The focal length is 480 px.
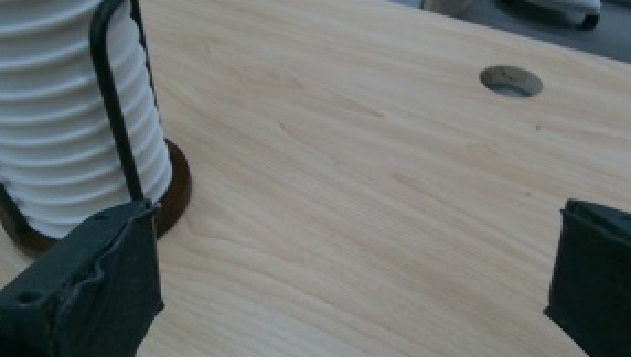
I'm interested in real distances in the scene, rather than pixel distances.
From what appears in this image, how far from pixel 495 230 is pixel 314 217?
0.330 ft

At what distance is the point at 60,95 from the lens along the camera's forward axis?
194 mm

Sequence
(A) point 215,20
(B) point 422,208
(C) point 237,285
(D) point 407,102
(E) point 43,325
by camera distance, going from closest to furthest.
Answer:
1. (E) point 43,325
2. (C) point 237,285
3. (B) point 422,208
4. (D) point 407,102
5. (A) point 215,20

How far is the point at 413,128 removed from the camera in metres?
0.333

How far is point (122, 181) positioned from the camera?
0.235 meters

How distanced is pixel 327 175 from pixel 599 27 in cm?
166.5

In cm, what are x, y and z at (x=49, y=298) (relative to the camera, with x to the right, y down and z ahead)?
(-3.4, 1.6, 6.1)

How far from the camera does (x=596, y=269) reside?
8.3 centimetres

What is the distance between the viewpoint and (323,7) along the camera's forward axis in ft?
1.586

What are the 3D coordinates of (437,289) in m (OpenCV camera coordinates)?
(0.061, 0.055, 0.236)

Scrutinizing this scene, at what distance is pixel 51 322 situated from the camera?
0.061 metres

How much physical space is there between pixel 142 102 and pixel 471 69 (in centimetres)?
27.0

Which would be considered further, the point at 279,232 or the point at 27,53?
the point at 279,232

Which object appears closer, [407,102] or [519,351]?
[519,351]

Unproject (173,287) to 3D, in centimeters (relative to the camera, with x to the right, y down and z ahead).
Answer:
(-7.1, 5.4, 23.6)

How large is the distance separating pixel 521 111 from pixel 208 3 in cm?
32.3

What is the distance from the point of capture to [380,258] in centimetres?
25.0

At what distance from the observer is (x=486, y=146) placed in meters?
0.318

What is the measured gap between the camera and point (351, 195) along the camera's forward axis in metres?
0.285

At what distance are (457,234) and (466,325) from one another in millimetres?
56

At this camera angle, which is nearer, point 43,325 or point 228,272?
point 43,325

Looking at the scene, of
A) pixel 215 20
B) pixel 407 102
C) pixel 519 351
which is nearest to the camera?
pixel 519 351

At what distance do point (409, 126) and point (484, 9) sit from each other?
1.571 meters
